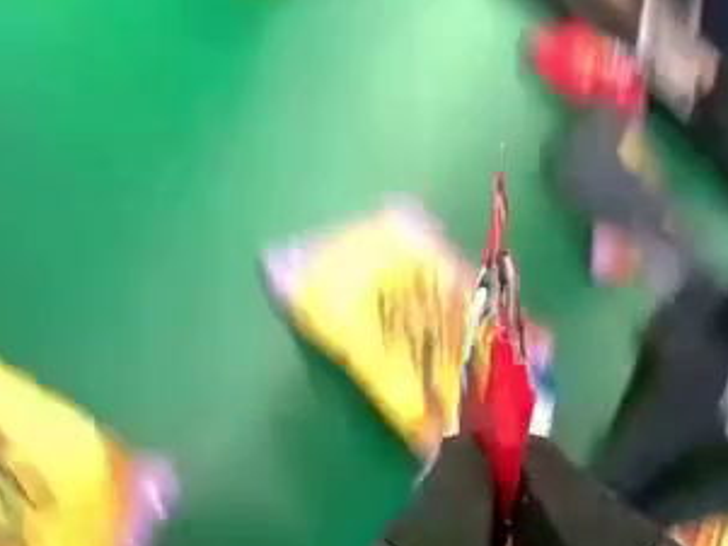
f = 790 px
Is the surface at [129, 264] farther from the camera than the surface at [690, 85], or is it the other way around? Comparing the surface at [129, 264] with the surface at [690, 85], the object at greater depth is the surface at [690, 85].
I'm trying to figure out if the surface at [685, 27] or the surface at [102, 506] is closer to the camera. Which? When the surface at [685, 27] and the surface at [102, 506] are compared by distance to the camera, the closer is the surface at [102, 506].
Does the surface at [637, 303] lie farther from the camera than the surface at [310, 518]? Yes
How far is it from the surface at [260, 390] over to the surface at [310, 518]? (Unit: metres) A straight line from the surface at [260, 390] to the surface at [310, 518] would be 0.038m long.
How far is the surface at [260, 390] from where the picture was taken? (Unit: metres) The surface at [260, 390] has a depth from the camera of 0.216m.
Could you work out the distance between the surface at [637, 303] and the surface at [129, 264]? (Unit: metres) A straight line from the surface at [637, 303] to the surface at [129, 264] would be 0.235m long.
how far is the surface at [685, 27] from the surface at [690, 85] in real life
(Unit: metres) Measured point to point, the surface at [690, 85] and the surface at [685, 27] are 0.071m apart.
